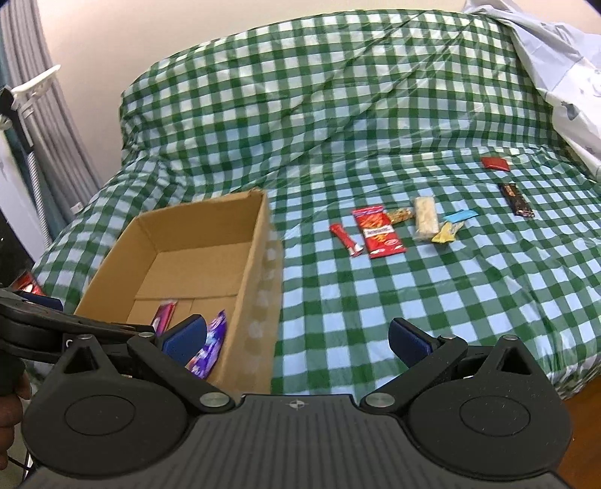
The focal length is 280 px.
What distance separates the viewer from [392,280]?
42.1cm

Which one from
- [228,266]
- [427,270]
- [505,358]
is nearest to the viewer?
[505,358]

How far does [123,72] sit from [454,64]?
1.06m

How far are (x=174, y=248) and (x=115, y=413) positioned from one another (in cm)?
55.3

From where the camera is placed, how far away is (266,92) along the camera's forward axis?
0.64 metres

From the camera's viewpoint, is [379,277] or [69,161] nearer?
[379,277]

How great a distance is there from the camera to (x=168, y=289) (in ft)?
1.53

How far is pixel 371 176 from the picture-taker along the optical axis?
66.4 cm

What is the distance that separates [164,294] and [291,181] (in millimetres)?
419

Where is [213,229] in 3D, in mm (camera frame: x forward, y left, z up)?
(515, 160, 42)

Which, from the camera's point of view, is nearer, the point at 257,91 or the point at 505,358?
the point at 505,358

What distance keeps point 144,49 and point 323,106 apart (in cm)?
65.4

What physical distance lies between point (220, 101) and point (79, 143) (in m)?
0.72

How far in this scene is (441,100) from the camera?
60.7cm

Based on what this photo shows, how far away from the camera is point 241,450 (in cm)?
4.1

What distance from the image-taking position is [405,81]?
1.961 feet

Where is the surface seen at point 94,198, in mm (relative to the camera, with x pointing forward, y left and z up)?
(553, 505, 131)

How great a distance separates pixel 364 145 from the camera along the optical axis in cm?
68.1

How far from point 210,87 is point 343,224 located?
1.670 ft

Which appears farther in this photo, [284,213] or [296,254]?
[284,213]

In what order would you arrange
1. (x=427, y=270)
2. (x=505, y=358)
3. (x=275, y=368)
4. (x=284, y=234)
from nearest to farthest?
1. (x=505, y=358)
2. (x=275, y=368)
3. (x=427, y=270)
4. (x=284, y=234)

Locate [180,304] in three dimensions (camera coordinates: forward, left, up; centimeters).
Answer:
(43.9, 19.8, -8.9)

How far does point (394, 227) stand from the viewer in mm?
515
